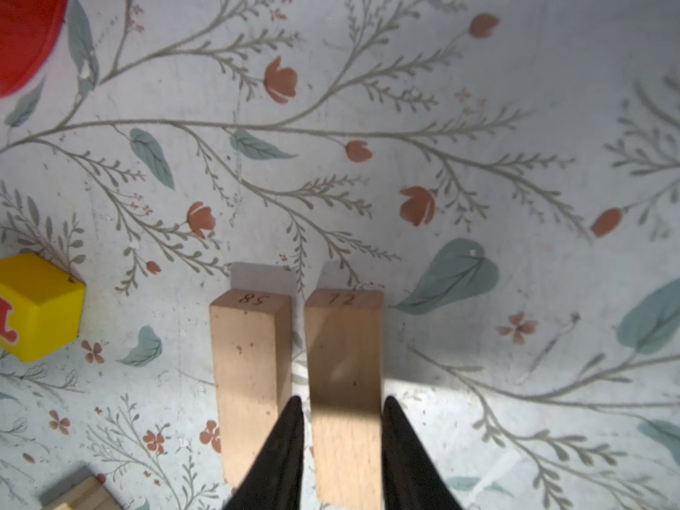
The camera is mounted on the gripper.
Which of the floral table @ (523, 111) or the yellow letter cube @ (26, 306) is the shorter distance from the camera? floral table
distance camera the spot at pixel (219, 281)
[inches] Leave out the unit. 4.4
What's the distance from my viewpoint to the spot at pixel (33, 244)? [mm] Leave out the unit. 126
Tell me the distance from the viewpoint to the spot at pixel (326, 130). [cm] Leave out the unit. 8.9
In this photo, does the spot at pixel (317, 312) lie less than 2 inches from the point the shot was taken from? Nope.
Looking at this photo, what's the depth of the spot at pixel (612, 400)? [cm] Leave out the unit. 9.3
